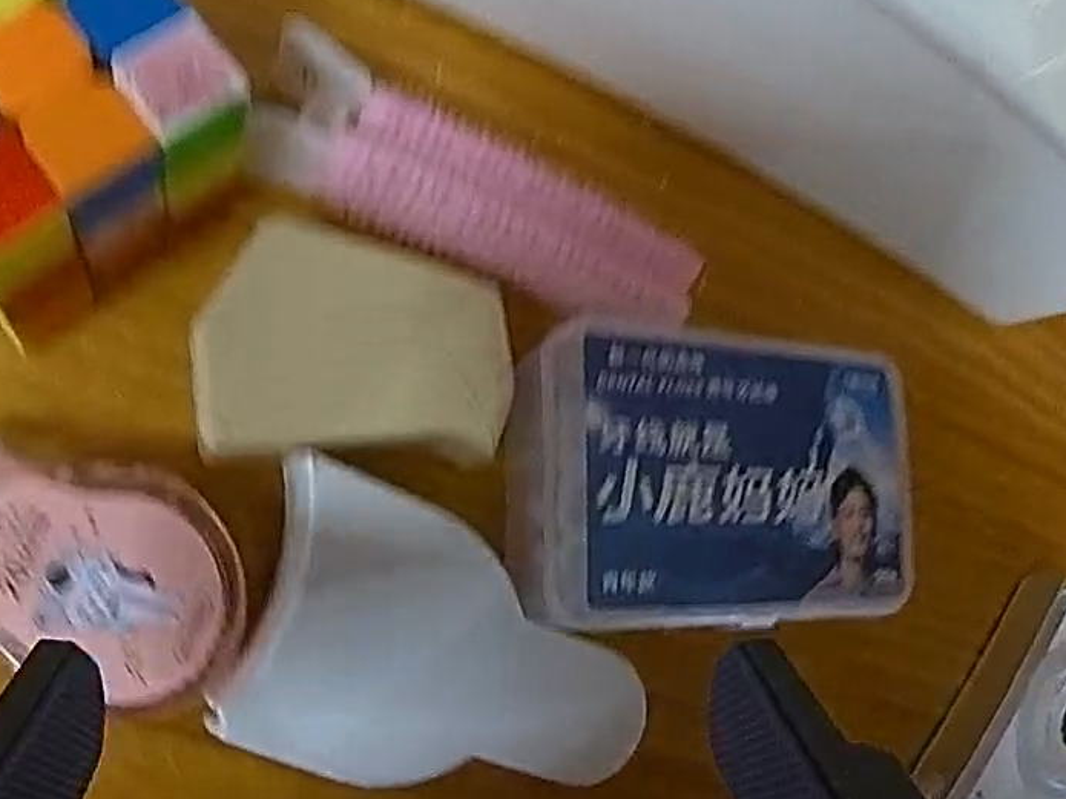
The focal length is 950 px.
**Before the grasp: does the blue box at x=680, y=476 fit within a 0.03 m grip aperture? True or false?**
False

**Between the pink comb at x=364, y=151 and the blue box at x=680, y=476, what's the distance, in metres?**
0.089

